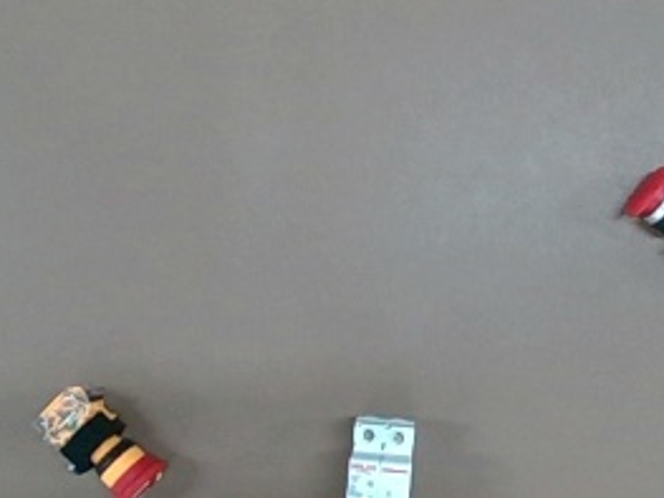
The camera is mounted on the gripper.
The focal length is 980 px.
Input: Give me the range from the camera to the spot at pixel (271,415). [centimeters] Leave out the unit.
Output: 61.7
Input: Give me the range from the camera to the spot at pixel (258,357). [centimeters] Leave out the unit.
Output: 61.8
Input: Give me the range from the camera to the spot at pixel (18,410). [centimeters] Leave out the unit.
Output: 63.3
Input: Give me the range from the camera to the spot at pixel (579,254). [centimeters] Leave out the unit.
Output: 59.9
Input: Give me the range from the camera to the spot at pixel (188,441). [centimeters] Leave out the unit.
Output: 62.2
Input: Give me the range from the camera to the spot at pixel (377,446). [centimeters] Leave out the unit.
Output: 56.5
